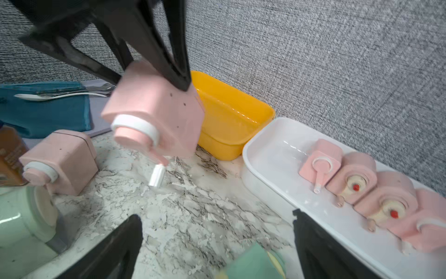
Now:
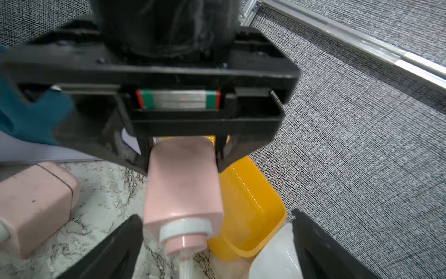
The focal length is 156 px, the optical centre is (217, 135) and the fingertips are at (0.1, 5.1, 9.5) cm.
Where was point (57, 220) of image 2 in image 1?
[88, 166]
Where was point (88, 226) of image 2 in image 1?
[115, 170]
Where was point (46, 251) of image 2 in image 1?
[92, 189]
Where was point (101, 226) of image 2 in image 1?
[124, 168]
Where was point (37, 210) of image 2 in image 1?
[66, 153]
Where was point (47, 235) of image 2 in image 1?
[86, 178]
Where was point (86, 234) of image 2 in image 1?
[115, 174]
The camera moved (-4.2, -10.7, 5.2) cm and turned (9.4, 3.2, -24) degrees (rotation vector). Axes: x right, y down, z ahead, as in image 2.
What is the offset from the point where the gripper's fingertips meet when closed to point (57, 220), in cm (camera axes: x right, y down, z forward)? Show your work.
Same point in image 1: (88, 166)
Lens distortion: small
Without the rotation = (88, 166) rotated by (-9.4, -3.2, 24) degrees = (63, 133)
Shift in y = 133 - 220 = -87 px
Pixels from centre = 133 - 135 = -2 px
Depth = (focal length * move down - pixels from centre * move ahead) / shift = (156 * (-10.7) - (-2) * 5.2) / (-87) = (-1669.2 - (-10.4)) / (-87) = -1658.8 / (-87) = 19.1 cm
Right of the camera: about -19.6 cm
Down from the camera: about 9.7 cm
Offset = (right, down, depth) - fingertips = (-19.6, 9.7, 19.1) - (0.1, 5.1, 9.5) = (-19.7, 4.6, 9.6) cm
Between the fingers? no
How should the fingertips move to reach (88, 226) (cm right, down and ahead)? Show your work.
Same point in image 1: (115, 170)
Lens distortion: small
Without the rotation = (115, 170) rotated by (-9.4, -3.2, 24) degrees = (88, 149)
Shift in y = 149 - 226 = -77 px
Pixels from centre = 149 - 135 = 14 px
Depth = (focal length * move down - pixels from centre * move ahead) / shift = (156 * (-10.7) - 14 * 5.2) / (-77) = (-1669.2 - 72.8) / (-77) = -1742 / (-77) = 22.6 cm
Right of the camera: about -18.7 cm
Down from the camera: about 12.4 cm
Offset = (right, down, depth) - fingertips = (-18.7, 12.4, 22.6) - (0.1, 5.1, 9.5) = (-18.8, 7.3, 13.1) cm
Between the fingers? no
